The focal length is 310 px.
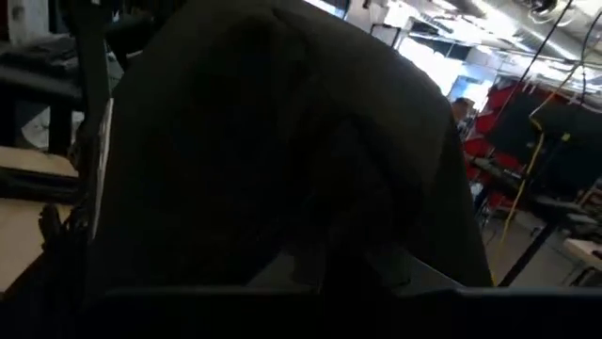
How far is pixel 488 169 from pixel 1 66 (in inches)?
96.44

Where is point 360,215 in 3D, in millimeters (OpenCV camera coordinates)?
(17, 13, 91)

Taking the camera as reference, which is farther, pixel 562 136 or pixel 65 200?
pixel 562 136

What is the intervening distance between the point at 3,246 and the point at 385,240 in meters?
0.642

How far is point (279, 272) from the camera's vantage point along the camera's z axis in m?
0.063

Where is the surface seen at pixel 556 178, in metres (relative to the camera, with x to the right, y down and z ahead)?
(1.409, 0.043, 1.683)

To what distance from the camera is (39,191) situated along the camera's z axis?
0.577 m

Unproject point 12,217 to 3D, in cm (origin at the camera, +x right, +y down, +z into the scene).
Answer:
(-50.7, 8.1, 52.9)

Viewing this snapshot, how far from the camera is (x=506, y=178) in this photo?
192.7 cm

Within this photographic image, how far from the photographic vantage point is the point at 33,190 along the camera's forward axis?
573 millimetres

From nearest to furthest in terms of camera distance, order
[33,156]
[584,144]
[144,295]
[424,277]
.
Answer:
[144,295] < [424,277] < [33,156] < [584,144]

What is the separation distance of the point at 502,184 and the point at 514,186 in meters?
0.121

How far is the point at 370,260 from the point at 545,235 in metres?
2.369

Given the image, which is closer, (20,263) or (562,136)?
(20,263)

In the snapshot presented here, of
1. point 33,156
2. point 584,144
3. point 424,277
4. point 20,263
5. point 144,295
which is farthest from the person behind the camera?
point 584,144

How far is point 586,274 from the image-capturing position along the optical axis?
175.7 centimetres

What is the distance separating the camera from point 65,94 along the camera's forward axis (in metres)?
0.857

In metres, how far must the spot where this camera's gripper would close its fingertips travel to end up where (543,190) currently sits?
2.129

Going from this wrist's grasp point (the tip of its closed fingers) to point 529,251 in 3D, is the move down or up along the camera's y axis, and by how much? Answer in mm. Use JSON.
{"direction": "down", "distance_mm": 501}

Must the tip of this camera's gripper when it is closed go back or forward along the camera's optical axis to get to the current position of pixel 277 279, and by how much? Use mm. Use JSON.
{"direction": "back", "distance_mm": 49}

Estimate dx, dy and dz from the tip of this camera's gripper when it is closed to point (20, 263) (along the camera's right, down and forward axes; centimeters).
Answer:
(-44.3, 12.3, 35.4)

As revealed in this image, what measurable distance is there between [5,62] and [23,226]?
612mm

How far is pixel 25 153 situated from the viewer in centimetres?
68.7

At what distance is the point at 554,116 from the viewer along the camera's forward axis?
165.9 centimetres

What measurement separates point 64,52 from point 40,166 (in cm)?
54.8

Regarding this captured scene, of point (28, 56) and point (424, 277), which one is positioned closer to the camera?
point (424, 277)

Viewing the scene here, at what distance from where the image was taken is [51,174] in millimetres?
633
